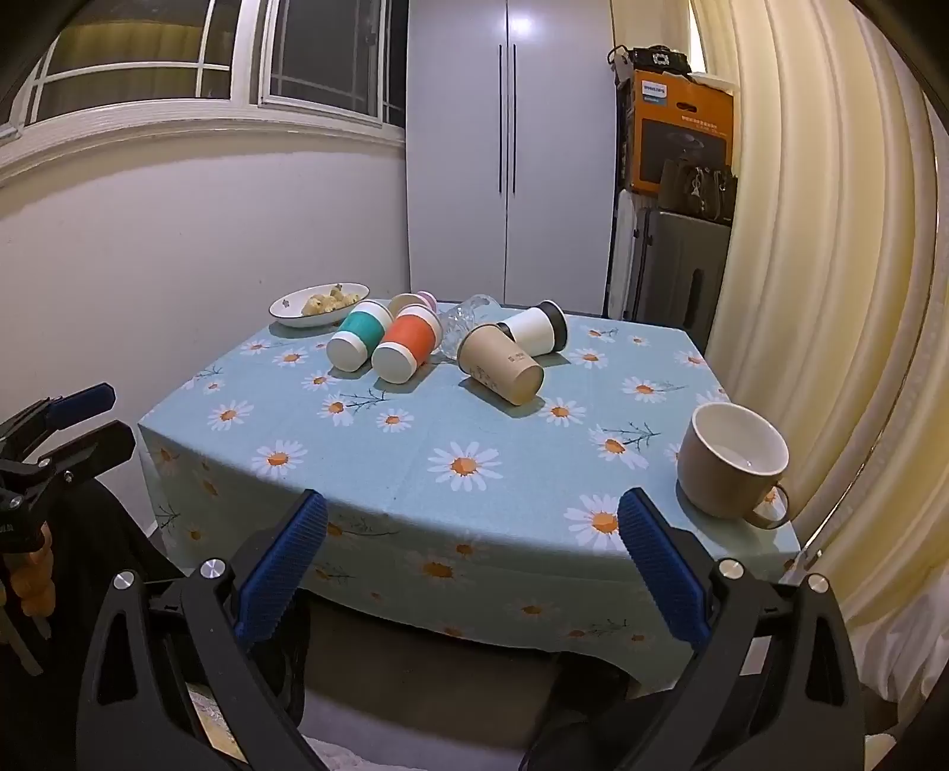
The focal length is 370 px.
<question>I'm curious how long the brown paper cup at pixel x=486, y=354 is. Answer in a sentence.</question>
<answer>Lengthwise, the brown paper cup at pixel x=486, y=354 comes in at around 0.104 m.</answer>
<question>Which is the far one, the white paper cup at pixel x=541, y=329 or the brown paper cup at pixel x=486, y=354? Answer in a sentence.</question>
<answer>Of the two, the white paper cup at pixel x=541, y=329 and the brown paper cup at pixel x=486, y=354, the farther is the white paper cup.</answer>
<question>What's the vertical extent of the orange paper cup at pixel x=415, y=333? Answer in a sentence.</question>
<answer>As it sits, the orange paper cup at pixel x=415, y=333 is 0.071 m tall.</answer>
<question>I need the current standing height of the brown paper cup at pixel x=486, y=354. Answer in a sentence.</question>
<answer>The brown paper cup at pixel x=486, y=354 stands 0.062 m high.</answer>
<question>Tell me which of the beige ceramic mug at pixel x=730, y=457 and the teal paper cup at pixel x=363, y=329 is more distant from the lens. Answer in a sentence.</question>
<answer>Of the beige ceramic mug at pixel x=730, y=457 and the teal paper cup at pixel x=363, y=329, the more distant from the viewpoint is the teal paper cup.</answer>
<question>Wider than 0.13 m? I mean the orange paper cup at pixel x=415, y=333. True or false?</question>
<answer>false</answer>
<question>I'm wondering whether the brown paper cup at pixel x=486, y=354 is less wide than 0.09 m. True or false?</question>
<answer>true</answer>
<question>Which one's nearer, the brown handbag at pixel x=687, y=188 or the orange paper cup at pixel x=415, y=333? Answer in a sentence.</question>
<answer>Comparing the brown handbag at pixel x=687, y=188 with the orange paper cup at pixel x=415, y=333, the nearer to the camera is the orange paper cup.</answer>
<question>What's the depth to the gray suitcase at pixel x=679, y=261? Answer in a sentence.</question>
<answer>Judging by eye, the gray suitcase at pixel x=679, y=261 is 1.044 m from the camera.</answer>
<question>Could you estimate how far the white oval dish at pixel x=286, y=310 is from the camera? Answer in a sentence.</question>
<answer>The distance from the camera to the white oval dish at pixel x=286, y=310 is 0.664 m.</answer>
